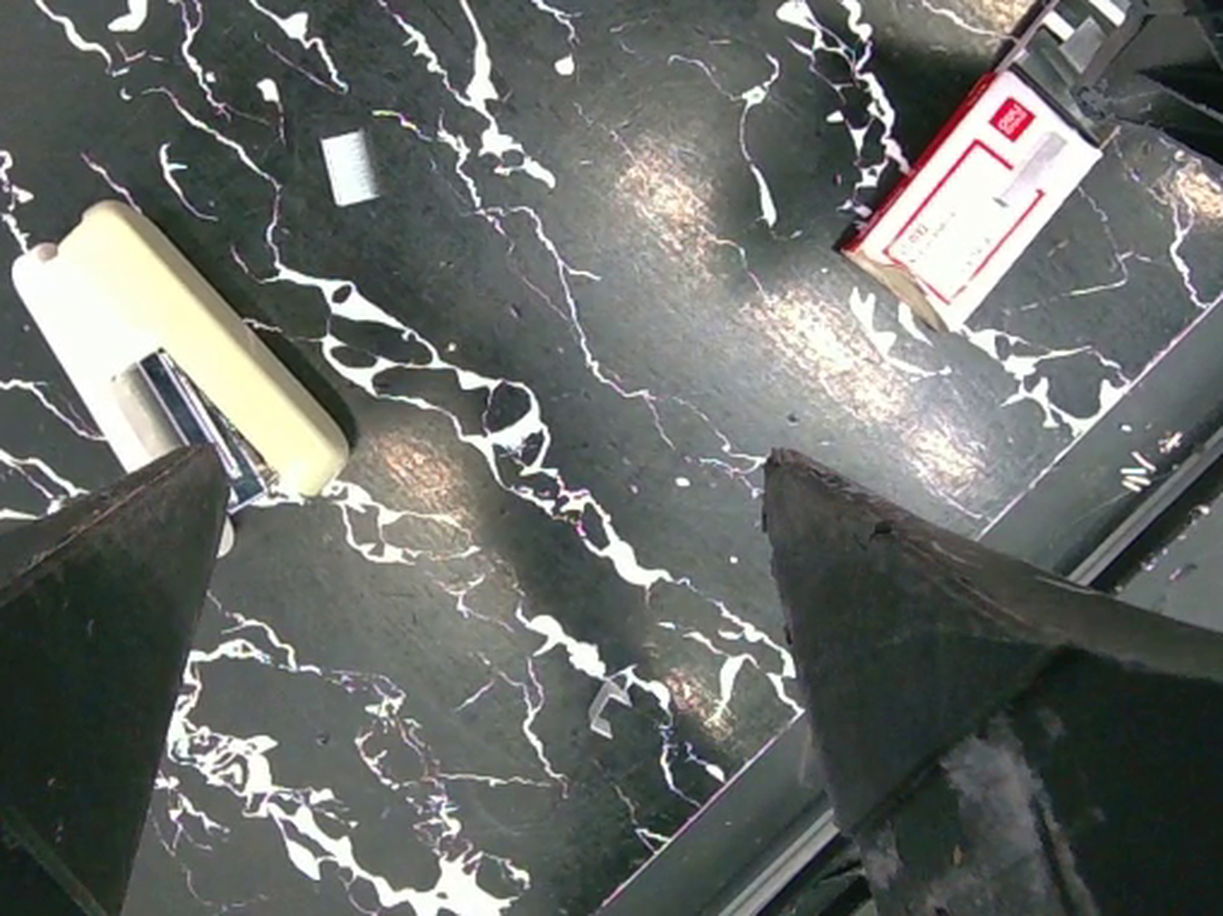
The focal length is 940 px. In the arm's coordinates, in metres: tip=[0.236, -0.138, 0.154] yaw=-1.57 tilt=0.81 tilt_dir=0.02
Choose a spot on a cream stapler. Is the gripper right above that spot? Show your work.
Cream stapler: at (162, 359)
Spot straight below the gripper: (500, 386)
Offset right in the picture: about -0.099 m
Offset up in the picture: about 0.009 m
Picture right, in the arm's axes = (cos(yaw), sin(yaw)) = (cos(-1.57), sin(-1.57)) = (0.001, -1.000)
Picture up, in the arm's axes = (-sin(yaw), cos(yaw)) = (1.000, 0.001)
Move = offset right * picture right + offset up * picture up = -0.099 * (0.001, -1.000) + 0.009 * (1.000, 0.001) = (0.009, 0.099) m
New position = tip + move = (0.236, -0.138) + (0.009, 0.099) = (0.245, -0.039) m
Length of the move = sqrt(0.009^2 + 0.099^2) = 0.099 m
Lined up (within 0.02 m)? 0.099 >= 0.02, so no
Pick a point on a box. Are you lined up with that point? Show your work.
Box: at (1010, 159)
Spot straight below the gripper: (500, 386)
Offset right in the picture: about 0.148 m
Offset up in the picture: about 0.071 m
Picture right, in the arm's axes = (cos(yaw), sin(yaw)) = (cos(-1.57), sin(-1.57)) = (0.001, -1.000)
Picture up, in the arm's axes = (-sin(yaw), cos(yaw)) = (1.000, 0.001)
Move = offset right * picture right + offset up * picture up = 0.148 * (0.001, -1.000) + 0.071 * (1.000, 0.001) = (0.071, -0.148) m
New position = tip + move = (0.236, -0.138) + (0.071, -0.148) = (0.307, -0.286) m
Length of the move = sqrt(0.071^2 + (-0.148)^2) = 0.164 m
Lined up (within 0.02 m)? 0.164 >= 0.02, so no
